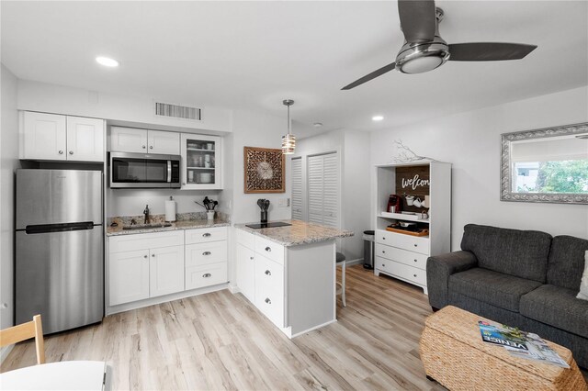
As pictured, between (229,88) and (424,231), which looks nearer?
(229,88)

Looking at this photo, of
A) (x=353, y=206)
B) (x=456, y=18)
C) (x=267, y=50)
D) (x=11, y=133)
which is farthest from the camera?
(x=353, y=206)

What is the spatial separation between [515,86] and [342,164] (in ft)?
8.20

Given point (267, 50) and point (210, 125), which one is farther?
point (210, 125)

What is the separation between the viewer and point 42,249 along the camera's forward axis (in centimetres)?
254

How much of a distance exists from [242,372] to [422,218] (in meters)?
3.00

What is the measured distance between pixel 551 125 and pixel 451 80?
4.51 feet

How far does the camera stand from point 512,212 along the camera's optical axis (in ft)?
10.7

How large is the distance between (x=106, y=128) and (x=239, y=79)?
1635 mm

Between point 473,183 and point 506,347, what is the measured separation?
2455 mm

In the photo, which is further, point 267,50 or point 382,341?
point 382,341

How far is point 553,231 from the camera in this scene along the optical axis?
2.95 m

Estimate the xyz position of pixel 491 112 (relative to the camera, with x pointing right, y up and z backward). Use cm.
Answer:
(249, 105, -342)

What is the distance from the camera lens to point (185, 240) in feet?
11.2

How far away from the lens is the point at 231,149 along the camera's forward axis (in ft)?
12.1

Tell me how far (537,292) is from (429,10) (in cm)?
260

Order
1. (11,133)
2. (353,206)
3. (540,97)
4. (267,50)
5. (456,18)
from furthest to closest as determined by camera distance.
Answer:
(353,206) > (540,97) > (11,133) > (267,50) > (456,18)

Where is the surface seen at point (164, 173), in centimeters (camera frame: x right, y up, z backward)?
(-164, 29, -346)

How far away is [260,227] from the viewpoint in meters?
3.33

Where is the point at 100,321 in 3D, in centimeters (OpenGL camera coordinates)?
(-202, -132, -285)

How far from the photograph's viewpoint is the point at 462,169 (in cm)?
374

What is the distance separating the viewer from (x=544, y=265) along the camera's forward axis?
2.73 meters

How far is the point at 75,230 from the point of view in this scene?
2.69 metres
